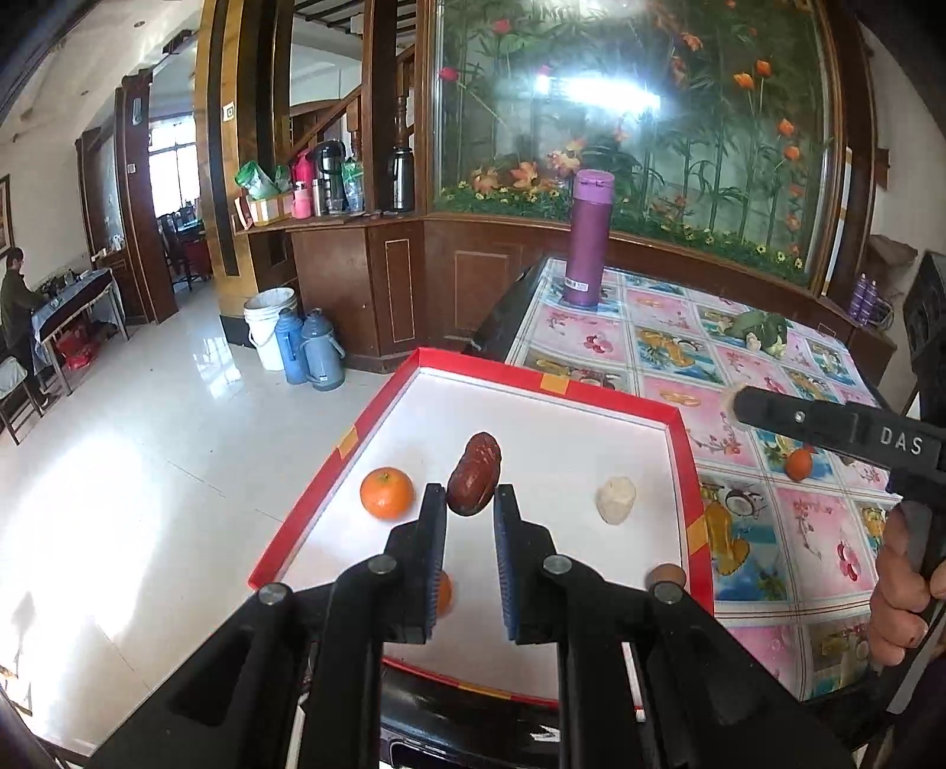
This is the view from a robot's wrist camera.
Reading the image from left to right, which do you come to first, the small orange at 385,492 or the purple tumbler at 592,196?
the small orange
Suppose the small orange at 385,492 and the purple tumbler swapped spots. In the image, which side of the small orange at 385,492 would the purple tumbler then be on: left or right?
left
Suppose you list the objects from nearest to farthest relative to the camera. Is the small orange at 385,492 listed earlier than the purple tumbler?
yes
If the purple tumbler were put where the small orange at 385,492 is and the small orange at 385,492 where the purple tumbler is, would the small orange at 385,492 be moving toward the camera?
no
